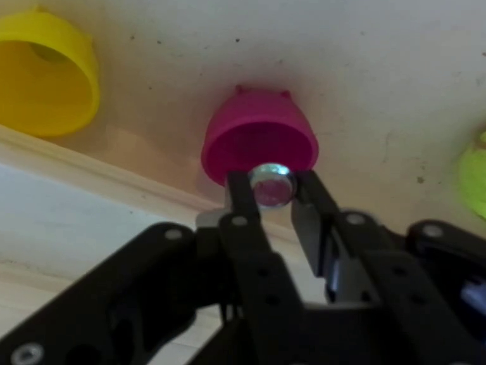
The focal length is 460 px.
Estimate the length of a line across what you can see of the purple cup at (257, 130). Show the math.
Physical span ~ 5.1 cm
Edges: (203, 141), (308, 121)
Apparent span = sqrt((308 - 203)**2 + (141 - 121)**2) = 107 px
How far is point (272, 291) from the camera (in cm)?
9.1
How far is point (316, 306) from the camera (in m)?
0.098
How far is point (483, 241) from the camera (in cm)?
11.7
